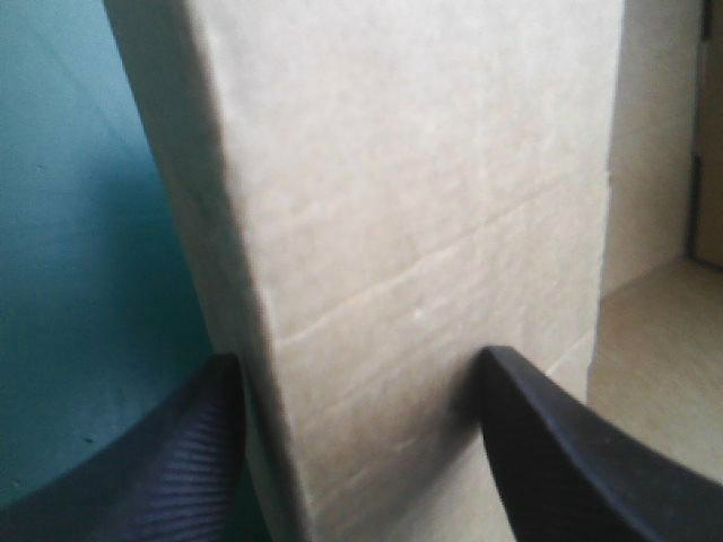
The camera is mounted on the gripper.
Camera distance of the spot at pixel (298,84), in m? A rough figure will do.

0.08 m

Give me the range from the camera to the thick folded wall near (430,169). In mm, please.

99 mm

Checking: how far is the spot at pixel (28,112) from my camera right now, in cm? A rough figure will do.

25 cm

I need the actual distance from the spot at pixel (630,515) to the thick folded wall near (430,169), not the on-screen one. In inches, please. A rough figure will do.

2 in

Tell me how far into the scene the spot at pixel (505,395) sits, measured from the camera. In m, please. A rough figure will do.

0.10 m

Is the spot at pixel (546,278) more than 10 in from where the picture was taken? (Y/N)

N

